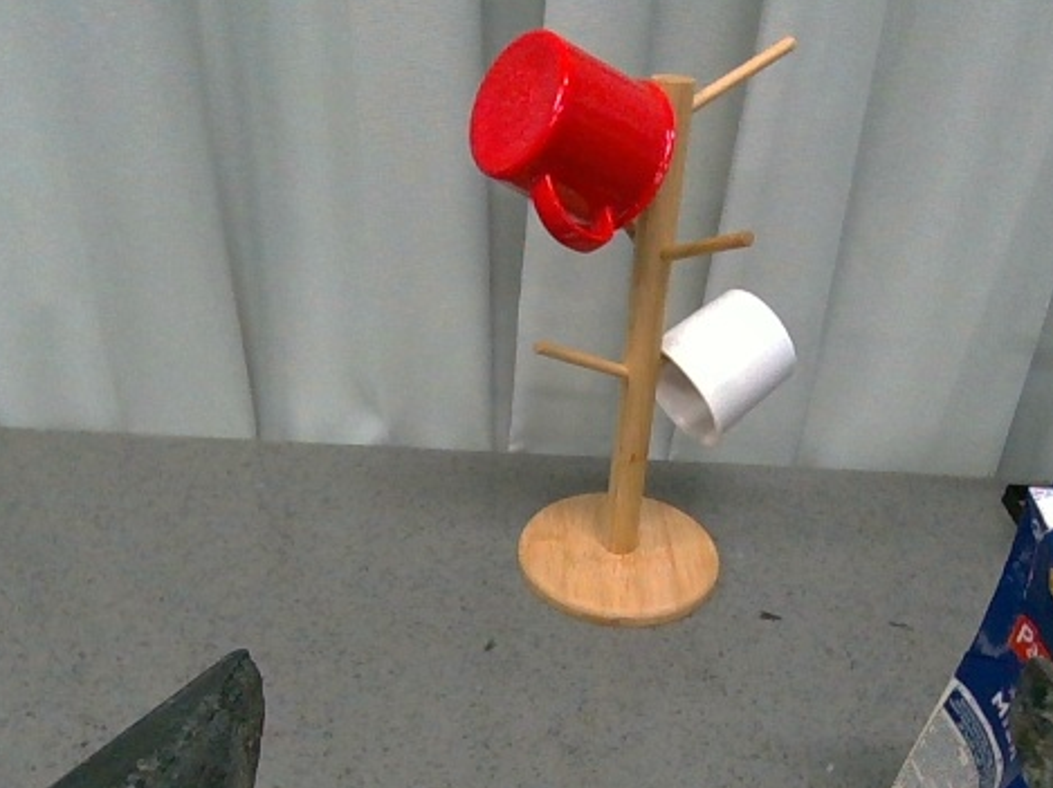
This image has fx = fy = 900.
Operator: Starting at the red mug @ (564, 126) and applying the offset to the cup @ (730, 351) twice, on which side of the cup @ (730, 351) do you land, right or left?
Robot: Right
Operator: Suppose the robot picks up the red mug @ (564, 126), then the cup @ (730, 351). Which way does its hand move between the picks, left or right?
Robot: Right
